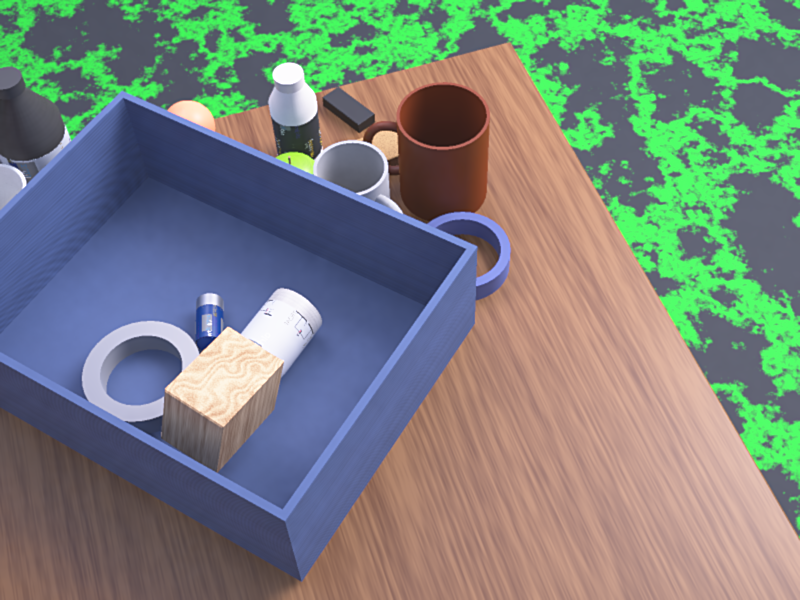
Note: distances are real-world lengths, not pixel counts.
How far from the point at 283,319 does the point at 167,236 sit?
20.3cm

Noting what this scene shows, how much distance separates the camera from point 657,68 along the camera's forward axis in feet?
7.324

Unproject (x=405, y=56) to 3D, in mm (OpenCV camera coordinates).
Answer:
(11, -487, 2277)

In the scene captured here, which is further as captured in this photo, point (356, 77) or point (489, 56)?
point (356, 77)

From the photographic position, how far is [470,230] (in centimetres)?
115.4

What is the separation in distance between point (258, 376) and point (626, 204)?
1235 millimetres

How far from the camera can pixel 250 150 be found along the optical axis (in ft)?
3.527

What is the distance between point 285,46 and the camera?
90.81 inches

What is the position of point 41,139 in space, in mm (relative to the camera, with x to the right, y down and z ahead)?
(-339, -152, 1078)

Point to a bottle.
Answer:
[294,113]

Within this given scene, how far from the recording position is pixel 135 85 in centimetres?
225.6

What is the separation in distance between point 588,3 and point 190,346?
61.42 inches

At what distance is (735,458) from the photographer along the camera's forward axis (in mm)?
1003

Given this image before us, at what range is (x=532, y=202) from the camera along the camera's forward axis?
3.879ft

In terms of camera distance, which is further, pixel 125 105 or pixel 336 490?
pixel 125 105

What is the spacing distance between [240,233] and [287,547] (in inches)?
15.08

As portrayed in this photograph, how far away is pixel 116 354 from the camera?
107.1 cm

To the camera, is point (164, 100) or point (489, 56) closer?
point (489, 56)
